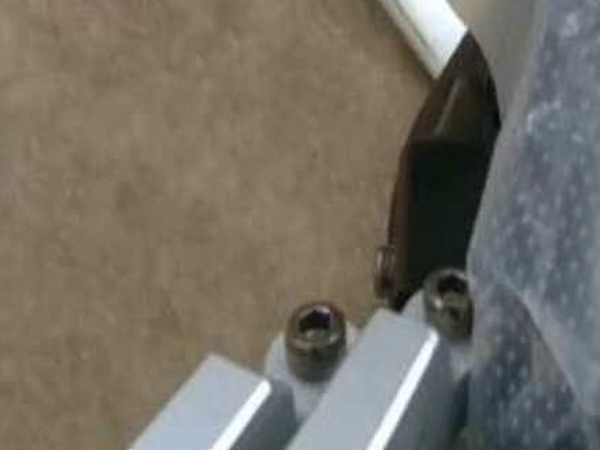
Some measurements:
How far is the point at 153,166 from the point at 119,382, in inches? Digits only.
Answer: 4
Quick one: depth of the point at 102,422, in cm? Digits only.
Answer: 38
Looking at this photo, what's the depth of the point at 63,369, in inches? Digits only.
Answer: 15
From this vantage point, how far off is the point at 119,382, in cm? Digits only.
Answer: 39
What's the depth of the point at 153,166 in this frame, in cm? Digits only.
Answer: 41
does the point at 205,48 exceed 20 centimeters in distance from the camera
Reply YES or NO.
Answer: YES
